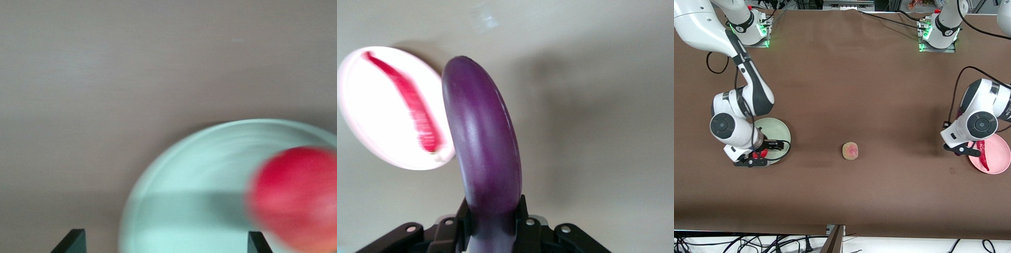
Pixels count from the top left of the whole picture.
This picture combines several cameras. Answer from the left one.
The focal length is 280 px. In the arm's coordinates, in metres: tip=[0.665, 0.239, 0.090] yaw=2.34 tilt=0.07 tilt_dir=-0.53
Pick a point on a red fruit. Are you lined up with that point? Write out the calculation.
Red fruit: at (306, 200)
Spot straight below the gripper: (180, 192)
Offset right in the picture ≈ 0.089 m
Offset up in the picture ≈ 0.014 m, ignoring height (the point only appears below the landing spot because of the viewpoint)
Picture right, in the arm's axes = (cos(yaw), sin(yaw)) = (cos(2.34), sin(2.34)) = (-0.696, 0.718)
Picture up, in the arm's axes = (-sin(yaw), cos(yaw)) = (-0.718, -0.696)
Move = offset right × picture right + offset up × picture up = 0.089 × (-0.696, 0.718) + 0.014 × (-0.718, -0.696) = (-0.072, 0.054) m
New position = tip + move = (0.665, 0.239) + (-0.072, 0.054) = (0.593, 0.293) m
Distance to move = √((-0.072)² + 0.054²) = 0.090 m
Lined up (within 0.02 m)? 0.090 ≥ 0.02, so no
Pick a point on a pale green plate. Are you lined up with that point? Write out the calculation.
Pale green plate: at (193, 251)
Spot straight below the gripper: (180, 192)
Offset right in the picture ≈ 0.010 m
Offset up in the picture ≈ -0.057 m
Picture right, in the arm's axes = (cos(yaw), sin(yaw)) = (cos(2.34), sin(2.34)) = (-0.696, 0.718)
Picture up, in the arm's axes = (-sin(yaw), cos(yaw)) = (-0.718, -0.696)
Move = offset right × picture right + offset up × picture up = 0.010 × (-0.696, 0.718) + (-0.057) × (-0.718, -0.696) = (0.034, 0.047) m
New position = tip + move = (0.665, 0.239) + (0.034, 0.047) = (0.699, 0.286) m
Distance to move = √(0.034² + 0.047²) = 0.058 m
Lined up (within 0.02 m)? 0.058 ≥ 0.02, so no
